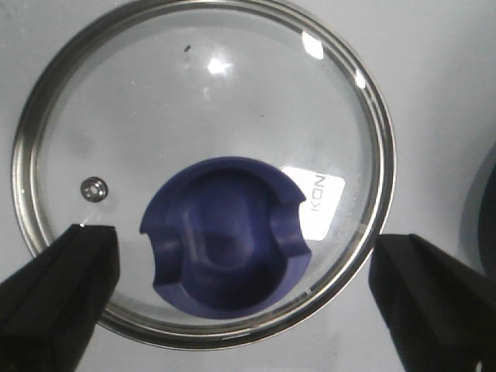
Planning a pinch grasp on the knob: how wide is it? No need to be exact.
That'd be about 2 in.
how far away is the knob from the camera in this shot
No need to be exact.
About 5 in from the camera.
